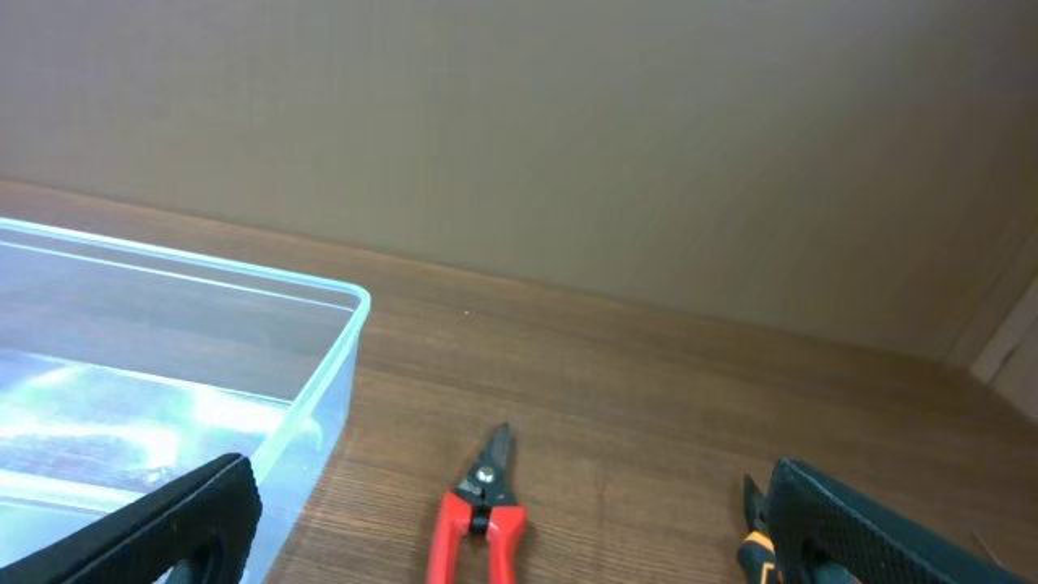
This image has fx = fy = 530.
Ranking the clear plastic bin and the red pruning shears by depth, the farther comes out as the clear plastic bin.
